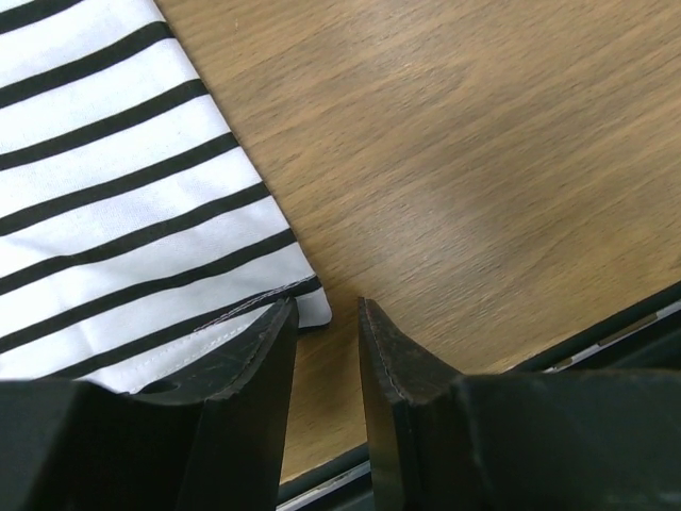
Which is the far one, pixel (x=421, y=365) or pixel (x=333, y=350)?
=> Pixel (x=333, y=350) is the more distant one.
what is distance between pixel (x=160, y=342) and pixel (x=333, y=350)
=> Looks like 6cm.
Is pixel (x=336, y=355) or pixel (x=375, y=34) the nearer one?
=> Closer: pixel (x=375, y=34)
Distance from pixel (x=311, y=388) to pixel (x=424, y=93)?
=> I get 12cm.
